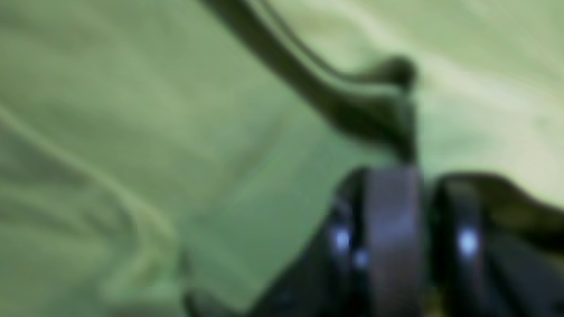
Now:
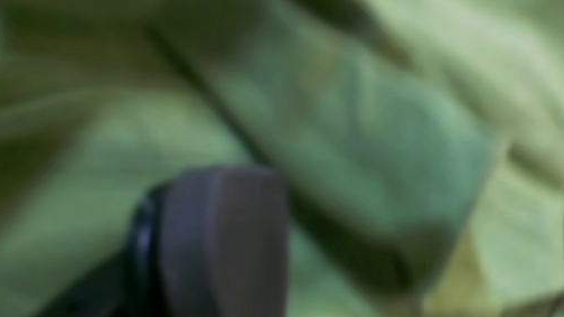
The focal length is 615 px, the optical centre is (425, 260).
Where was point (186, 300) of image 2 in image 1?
moved
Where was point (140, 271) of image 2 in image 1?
moved
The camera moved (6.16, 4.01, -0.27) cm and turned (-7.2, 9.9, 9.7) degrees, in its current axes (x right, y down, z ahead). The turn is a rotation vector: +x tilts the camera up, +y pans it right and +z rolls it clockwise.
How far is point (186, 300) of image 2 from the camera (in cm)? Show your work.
Match in image 1: it moved, so can't triangulate
Estimated depth ~ 7.8 cm
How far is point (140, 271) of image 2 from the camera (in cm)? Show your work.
Match in image 1: it moved, so can't triangulate
Estimated depth ~ 7.8 cm
